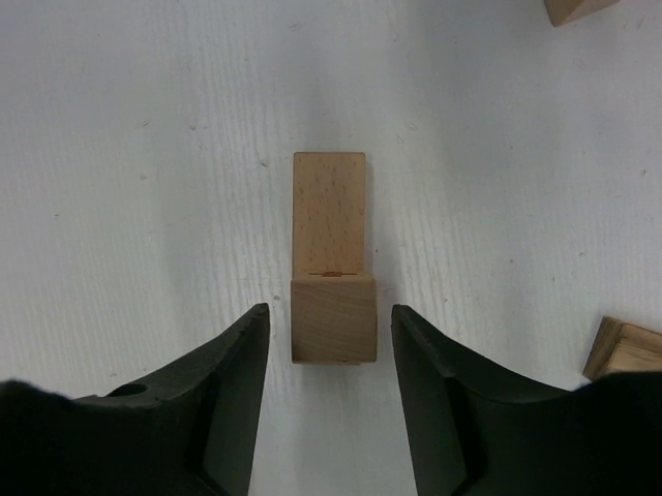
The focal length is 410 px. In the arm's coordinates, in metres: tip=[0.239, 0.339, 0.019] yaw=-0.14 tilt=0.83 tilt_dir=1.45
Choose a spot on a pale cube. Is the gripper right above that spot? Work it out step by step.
Pale cube: pixel (333, 318)
Where the gripper would land: (335, 303)
Offset right in the picture ≈ -0.001 m
Offset up in the picture ≈ -0.003 m
Picture right, in the arm's axes = (cos(yaw), sin(yaw)) = (cos(-0.14), sin(-0.14)) = (0.990, -0.140)
Picture up, in the arm's axes = (-sin(yaw), cos(yaw)) = (0.140, 0.990)
Move = offset right × picture right + offset up × picture up = -0.001 × (0.990, -0.140) + (-0.003) × (0.140, 0.990) = (-0.001, -0.003) m
New position = tip + move = (0.239, 0.339) + (-0.001, -0.003) = (0.238, 0.336) m
Distance to move = √((-0.001)² + (-0.003)²) = 0.003 m
Lined up (within 0.02 m)? 0.003 < 0.02, so yes
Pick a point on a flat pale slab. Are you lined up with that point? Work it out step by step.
Flat pale slab: pixel (329, 206)
Where the gripper would land: (335, 303)
Offset right in the picture ≈ -0.003 m
Offset up in the picture ≈ 0.037 m
Picture right, in the arm's axes = (cos(yaw), sin(yaw)) = (cos(-0.14), sin(-0.14)) = (0.990, -0.140)
Picture up, in the arm's axes = (-sin(yaw), cos(yaw)) = (0.140, 0.990)
Move = offset right × picture right + offset up × picture up = -0.003 × (0.990, -0.140) + 0.037 × (0.140, 0.990) = (0.002, 0.037) m
New position = tip + move = (0.239, 0.339) + (0.002, 0.037) = (0.241, 0.376) m
Distance to move = √(0.002² + 0.037²) = 0.037 m
Lined up (within 0.02 m)? 0.037 ≥ 0.02, so no
